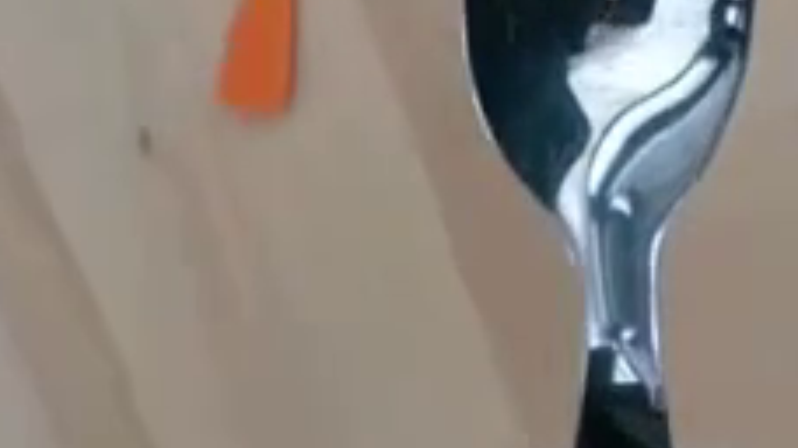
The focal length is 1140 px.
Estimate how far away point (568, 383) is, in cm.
28.7
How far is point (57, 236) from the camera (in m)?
0.29
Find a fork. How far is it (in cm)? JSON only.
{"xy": [603, 54], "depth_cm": 10.5}
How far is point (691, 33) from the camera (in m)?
0.11
